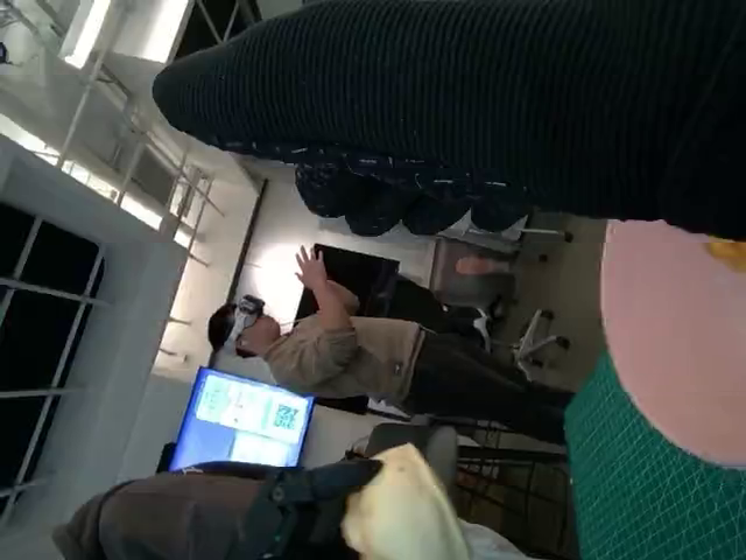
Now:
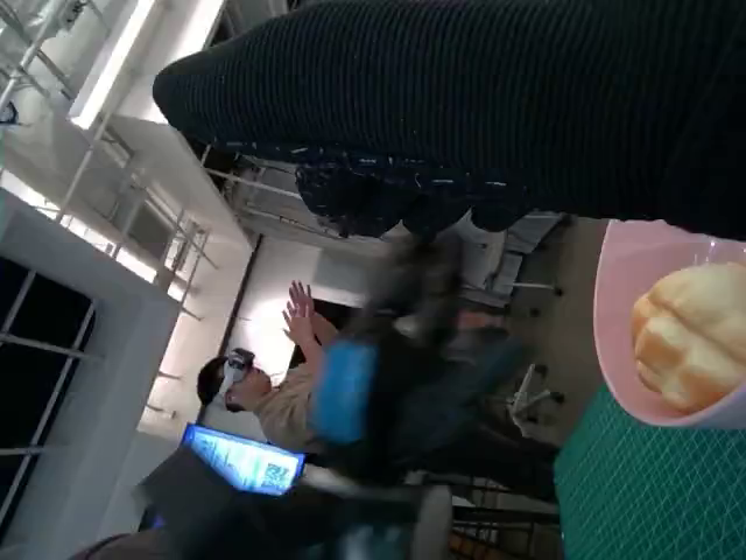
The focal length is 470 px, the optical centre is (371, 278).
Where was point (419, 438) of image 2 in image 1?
moved
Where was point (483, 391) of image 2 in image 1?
moved
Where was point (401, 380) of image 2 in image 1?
moved
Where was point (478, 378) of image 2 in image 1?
moved
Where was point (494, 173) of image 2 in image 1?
on the gripper
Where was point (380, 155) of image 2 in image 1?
on the gripper
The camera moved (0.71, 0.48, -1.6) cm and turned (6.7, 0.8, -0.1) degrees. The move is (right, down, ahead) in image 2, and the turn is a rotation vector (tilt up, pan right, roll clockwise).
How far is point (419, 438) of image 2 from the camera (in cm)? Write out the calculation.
Match in image 1: it moved, so can't triangulate
Depth ≈ 18.8 cm
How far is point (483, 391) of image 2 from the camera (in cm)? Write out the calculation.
Match in image 1: it moved, so can't triangulate
Depth ≈ 18.2 cm
